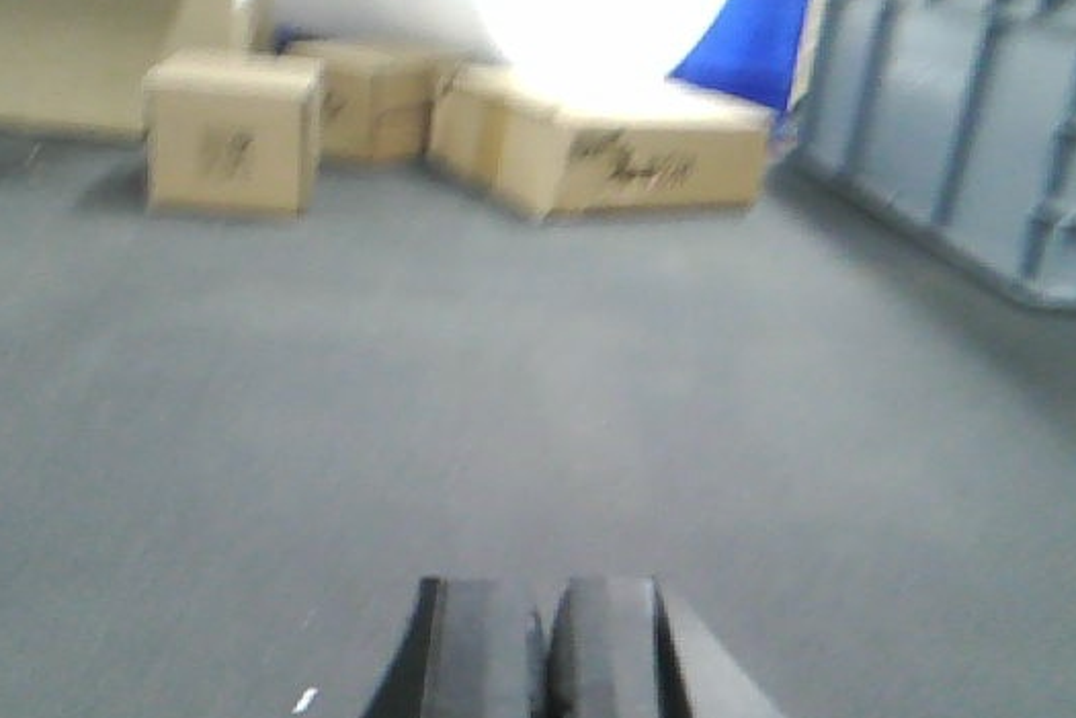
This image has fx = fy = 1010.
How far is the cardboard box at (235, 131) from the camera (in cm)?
73.9
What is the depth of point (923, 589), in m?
0.42
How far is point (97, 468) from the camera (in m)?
0.44
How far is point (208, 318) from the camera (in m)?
0.61
